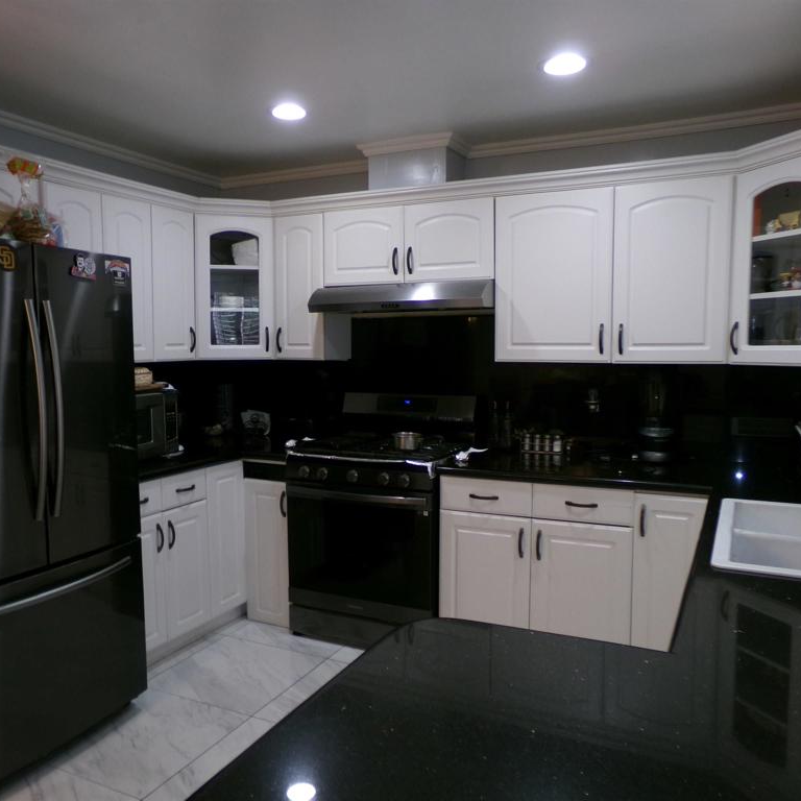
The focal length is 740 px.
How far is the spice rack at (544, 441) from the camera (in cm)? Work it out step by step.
Endpoints: (518, 441), (565, 444)
Physical span ~ 23.0 cm
Apparent span = sqrt((565 - 518)**2 + (444 - 441)**2) = 47 px
Depth = focal length * physical span / apparent span = 740 * 23.0 / 47 = 362.1 cm
